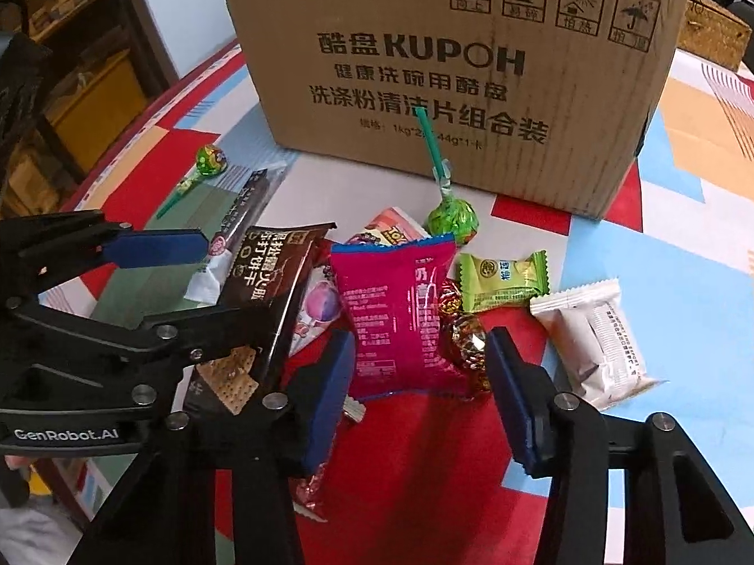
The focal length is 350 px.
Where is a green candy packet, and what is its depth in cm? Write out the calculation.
Pixel: (503, 279)
Edges: (457, 283), (548, 280)
Span in the image = sqrt((548 - 457)**2 + (283 - 280)**2) = 91 px
Physical span ~ 4.4 cm
Distance from the camera = focal length * physical span / span in the image = 350 * 4.4 / 91 = 16.9 cm
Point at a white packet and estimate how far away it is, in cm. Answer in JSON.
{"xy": [598, 343], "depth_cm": 12.1}
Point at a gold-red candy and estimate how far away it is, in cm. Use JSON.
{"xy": [469, 338], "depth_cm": 13.6}
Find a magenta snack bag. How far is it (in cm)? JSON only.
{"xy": [402, 315], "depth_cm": 13.0}
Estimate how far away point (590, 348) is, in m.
0.121
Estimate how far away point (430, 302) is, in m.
0.132
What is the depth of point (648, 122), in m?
0.120
